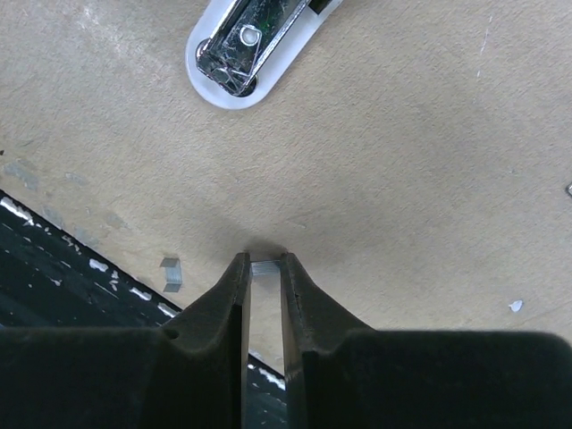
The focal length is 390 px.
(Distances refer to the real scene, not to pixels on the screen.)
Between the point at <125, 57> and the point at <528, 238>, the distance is 0.15 meters.
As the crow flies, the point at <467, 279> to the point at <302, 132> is 0.09 meters.
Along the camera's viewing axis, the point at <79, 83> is 0.12 meters out.
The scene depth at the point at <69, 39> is 0.12 meters.
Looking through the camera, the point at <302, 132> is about 0.13 meters away.
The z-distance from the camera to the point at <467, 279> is 0.15 meters.
